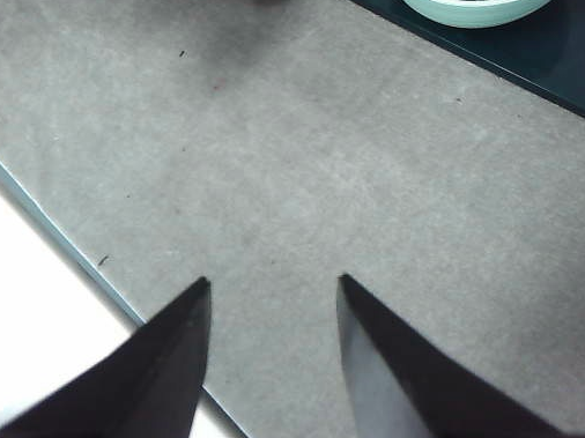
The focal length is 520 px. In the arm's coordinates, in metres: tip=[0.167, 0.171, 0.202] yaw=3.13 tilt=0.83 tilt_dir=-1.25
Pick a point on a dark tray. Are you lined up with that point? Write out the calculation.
Dark tray: at (567, 53)
Where the gripper would land, going straight down: (383, 349)
Gap right in the picture ≈ 0.116 m
Gap up in the picture ≈ 0.160 m
Picture right, in the arm's axes = (cos(yaw), sin(yaw)) = (cos(3.13), sin(3.13)) = (-1.000, 0.012)
Picture up, in the arm's axes = (-sin(yaw), cos(yaw)) = (-0.012, -1.000)
Move = gap right * picture right + gap up * picture up = 0.116 * (-1.000, 0.012) + 0.160 * (-0.012, -1.000) = (-0.118, -0.159) m
New position = tip + move = (0.167, 0.171) + (-0.118, -0.159) = (0.049, 0.012) m
Length of the move = sqrt((-0.118)^2 + (-0.159)^2) = 0.198 m
Lined up (within 0.02 m)? 0.198 >= 0.02, so no
